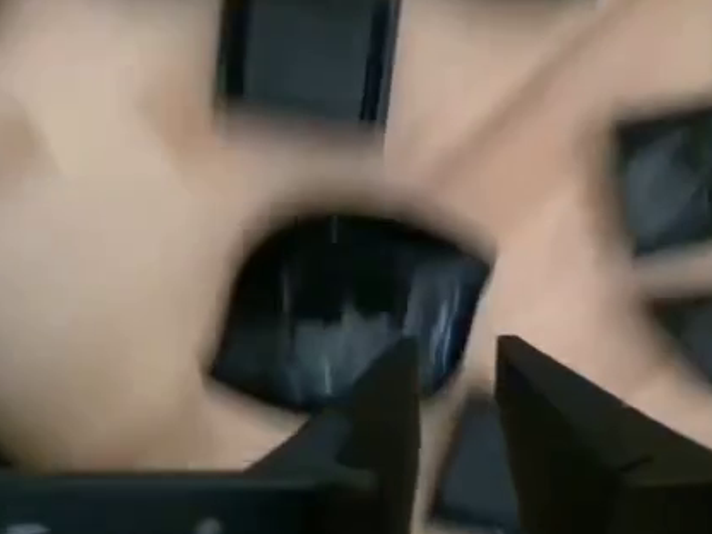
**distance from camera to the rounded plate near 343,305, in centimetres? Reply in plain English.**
The camera is 20.3 centimeters from the rounded plate near 343,305.

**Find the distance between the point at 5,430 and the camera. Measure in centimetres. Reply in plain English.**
I'd say 21.8 centimeters.

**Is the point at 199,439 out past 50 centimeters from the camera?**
No

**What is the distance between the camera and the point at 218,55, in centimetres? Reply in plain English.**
That's 20.8 centimeters.

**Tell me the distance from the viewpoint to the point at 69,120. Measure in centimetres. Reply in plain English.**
Roughly 21.1 centimeters from the viewpoint.

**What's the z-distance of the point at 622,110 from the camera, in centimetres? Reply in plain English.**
Approximately 22.7 centimeters.

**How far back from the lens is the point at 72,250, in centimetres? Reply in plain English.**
Its depth is about 21.5 centimeters.

